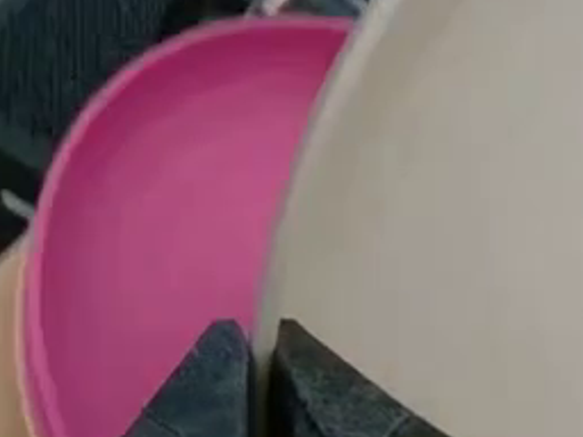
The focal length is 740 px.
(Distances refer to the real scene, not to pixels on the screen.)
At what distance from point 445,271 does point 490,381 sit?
0.025m

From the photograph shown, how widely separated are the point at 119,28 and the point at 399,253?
79.1 centimetres

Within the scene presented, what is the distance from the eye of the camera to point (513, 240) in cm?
14.1

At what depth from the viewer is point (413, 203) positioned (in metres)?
0.129

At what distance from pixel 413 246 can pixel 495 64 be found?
0.110ft

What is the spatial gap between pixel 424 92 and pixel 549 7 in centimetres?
2.7

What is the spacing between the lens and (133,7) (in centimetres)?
87.7

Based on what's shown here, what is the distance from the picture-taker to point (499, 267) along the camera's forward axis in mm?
141

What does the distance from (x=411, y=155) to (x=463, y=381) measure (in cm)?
4.4

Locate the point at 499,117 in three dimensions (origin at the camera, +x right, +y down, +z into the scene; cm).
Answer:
(3.5, -1.7, 13.4)

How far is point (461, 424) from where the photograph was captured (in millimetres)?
140

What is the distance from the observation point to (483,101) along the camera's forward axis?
0.131 meters

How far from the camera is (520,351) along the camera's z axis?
146 millimetres

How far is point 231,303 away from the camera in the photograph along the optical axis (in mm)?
212

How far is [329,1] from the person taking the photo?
0.516 meters

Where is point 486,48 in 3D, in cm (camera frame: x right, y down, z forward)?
(3.2, -2.8, 12.9)

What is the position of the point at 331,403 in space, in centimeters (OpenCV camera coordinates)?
(0.4, 1.9, 7.7)

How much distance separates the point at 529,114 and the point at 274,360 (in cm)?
7.3
